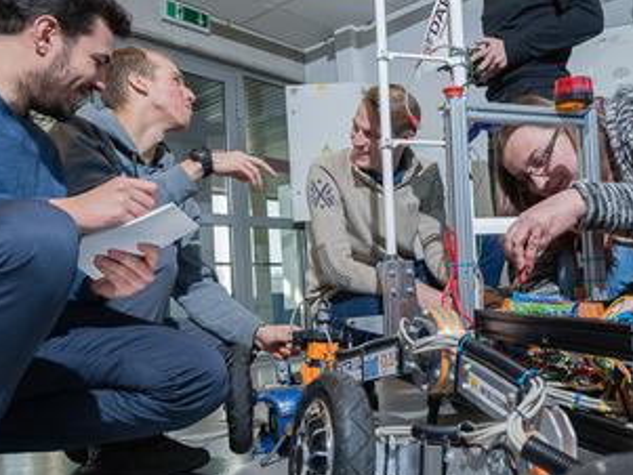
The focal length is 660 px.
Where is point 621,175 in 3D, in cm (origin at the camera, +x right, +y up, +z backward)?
(78, 16, -158)

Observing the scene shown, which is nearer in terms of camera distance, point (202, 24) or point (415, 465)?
point (415, 465)

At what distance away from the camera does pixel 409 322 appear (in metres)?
1.09

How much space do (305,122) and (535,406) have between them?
165 inches

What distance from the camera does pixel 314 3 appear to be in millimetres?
4861

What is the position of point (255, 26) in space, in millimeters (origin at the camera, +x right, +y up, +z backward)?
(-434, 1633, -5281)

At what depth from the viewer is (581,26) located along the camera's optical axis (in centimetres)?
191

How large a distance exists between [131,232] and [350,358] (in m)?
0.42

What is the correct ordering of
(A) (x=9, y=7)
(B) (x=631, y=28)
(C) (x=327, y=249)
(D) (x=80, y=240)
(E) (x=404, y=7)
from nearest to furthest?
(D) (x=80, y=240) < (A) (x=9, y=7) < (C) (x=327, y=249) < (B) (x=631, y=28) < (E) (x=404, y=7)

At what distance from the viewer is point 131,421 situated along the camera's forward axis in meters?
1.41

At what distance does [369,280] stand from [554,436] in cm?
165

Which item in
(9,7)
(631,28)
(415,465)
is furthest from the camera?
(631,28)

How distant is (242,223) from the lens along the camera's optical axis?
16.8ft

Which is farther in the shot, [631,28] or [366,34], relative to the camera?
[366,34]

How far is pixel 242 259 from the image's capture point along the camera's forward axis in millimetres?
5082

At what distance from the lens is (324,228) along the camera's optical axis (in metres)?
2.51

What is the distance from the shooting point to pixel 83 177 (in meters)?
1.70

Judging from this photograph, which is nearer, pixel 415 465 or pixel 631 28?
pixel 415 465

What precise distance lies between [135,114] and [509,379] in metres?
1.67

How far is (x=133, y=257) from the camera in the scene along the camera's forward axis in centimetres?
140

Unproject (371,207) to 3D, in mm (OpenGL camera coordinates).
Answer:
(224, 118, -2570)

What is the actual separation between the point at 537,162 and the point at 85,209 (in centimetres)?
104

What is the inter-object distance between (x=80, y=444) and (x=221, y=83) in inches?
166
